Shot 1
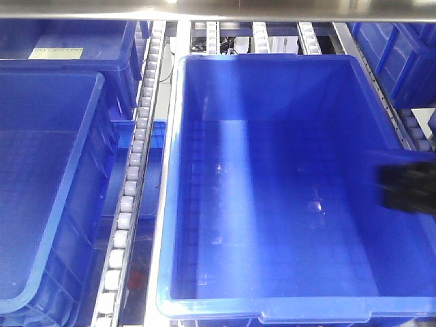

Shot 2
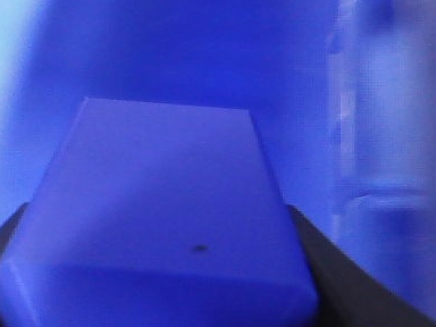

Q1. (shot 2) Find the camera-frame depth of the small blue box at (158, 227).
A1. 9.2 centimeters

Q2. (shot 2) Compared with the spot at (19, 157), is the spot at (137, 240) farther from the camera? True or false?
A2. False

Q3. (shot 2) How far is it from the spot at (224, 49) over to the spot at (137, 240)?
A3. 35.4 centimeters

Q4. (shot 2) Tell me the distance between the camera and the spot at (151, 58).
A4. 42.7 centimeters

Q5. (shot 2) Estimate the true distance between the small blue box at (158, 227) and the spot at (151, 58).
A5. 35.0 centimeters

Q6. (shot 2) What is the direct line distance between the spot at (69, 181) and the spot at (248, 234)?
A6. 3.5 centimeters

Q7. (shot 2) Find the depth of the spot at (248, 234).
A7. 9.3 centimeters

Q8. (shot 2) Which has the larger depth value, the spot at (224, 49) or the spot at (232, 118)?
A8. The spot at (224, 49)

